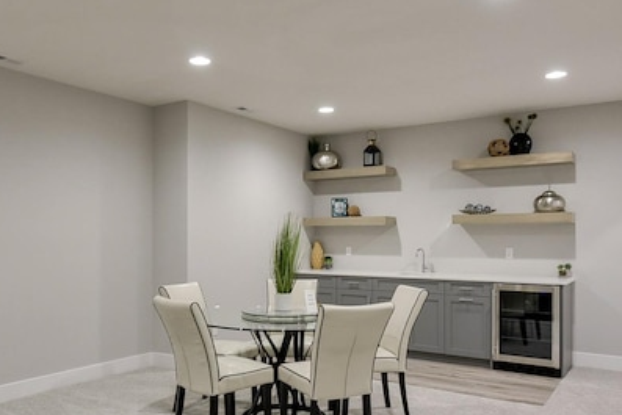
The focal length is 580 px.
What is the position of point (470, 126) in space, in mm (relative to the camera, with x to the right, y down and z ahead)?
(1770, -900, 6676)

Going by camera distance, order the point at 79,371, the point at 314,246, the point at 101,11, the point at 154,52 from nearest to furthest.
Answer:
the point at 101,11 → the point at 154,52 → the point at 79,371 → the point at 314,246

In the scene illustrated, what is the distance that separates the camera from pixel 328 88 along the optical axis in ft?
17.3

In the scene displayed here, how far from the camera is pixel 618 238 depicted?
5.87 meters

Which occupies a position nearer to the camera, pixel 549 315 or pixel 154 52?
pixel 154 52

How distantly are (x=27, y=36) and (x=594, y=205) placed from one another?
531 centimetres

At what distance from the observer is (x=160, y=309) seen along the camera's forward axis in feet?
11.2

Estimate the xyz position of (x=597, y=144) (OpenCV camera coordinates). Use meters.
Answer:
(2.83, -0.61, 6.01)

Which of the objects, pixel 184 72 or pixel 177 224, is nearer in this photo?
pixel 184 72

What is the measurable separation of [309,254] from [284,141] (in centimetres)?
149

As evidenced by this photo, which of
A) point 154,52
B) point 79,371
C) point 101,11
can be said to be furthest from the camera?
point 79,371

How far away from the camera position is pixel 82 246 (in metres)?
5.08

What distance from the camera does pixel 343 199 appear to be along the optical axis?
24.4 feet

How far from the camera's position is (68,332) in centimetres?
491

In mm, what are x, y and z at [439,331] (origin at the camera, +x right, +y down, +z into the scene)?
(1316, 1281, 6016)

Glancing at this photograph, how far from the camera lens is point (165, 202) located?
5701 mm

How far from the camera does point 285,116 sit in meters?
6.45

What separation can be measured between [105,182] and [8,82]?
1199 mm

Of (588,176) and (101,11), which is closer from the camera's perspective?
(101,11)

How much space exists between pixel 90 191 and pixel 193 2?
2491mm

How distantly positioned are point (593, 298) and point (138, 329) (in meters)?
4.53

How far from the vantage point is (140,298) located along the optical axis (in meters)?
5.59

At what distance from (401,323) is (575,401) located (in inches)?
66.4
